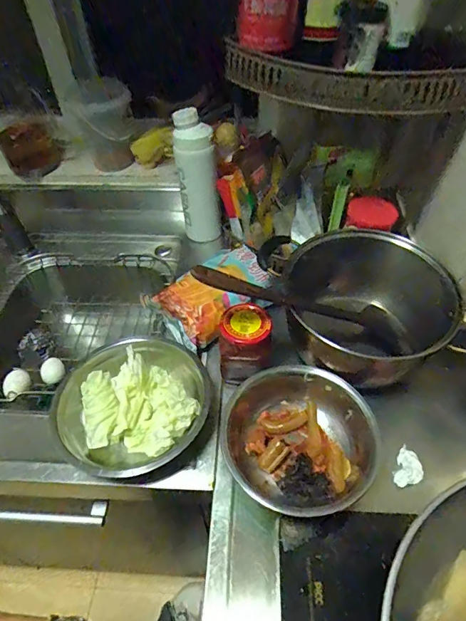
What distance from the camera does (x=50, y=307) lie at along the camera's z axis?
87.7cm

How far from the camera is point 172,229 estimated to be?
0.916 meters

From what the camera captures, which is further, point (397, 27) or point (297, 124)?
point (297, 124)

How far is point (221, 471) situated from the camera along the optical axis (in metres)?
0.523

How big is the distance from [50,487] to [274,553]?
0.296m

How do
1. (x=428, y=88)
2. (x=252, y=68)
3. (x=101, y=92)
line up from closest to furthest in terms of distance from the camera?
(x=428, y=88), (x=252, y=68), (x=101, y=92)

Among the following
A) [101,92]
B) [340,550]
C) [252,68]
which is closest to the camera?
[340,550]

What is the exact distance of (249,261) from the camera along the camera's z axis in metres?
0.691

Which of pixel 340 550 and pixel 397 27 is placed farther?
pixel 397 27

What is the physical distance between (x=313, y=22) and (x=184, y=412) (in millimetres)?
541

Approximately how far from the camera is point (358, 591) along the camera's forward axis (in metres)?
0.430

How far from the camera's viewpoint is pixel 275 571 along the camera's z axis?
450 mm

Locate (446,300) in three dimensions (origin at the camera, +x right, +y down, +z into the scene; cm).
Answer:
(30.0, -1.5, 58.3)

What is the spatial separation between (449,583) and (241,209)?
587 millimetres

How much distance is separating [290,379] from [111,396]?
24.5 centimetres

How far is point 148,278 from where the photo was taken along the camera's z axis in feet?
2.813

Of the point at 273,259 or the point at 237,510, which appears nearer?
the point at 237,510

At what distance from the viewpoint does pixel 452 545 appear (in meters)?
0.403

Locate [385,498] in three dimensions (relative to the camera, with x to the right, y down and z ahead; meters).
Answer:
(0.184, 0.228, 0.502)

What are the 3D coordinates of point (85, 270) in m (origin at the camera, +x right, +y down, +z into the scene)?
(-0.304, -0.083, 0.854)

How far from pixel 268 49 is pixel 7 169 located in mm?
594

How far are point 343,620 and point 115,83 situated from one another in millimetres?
782

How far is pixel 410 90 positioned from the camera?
498 millimetres
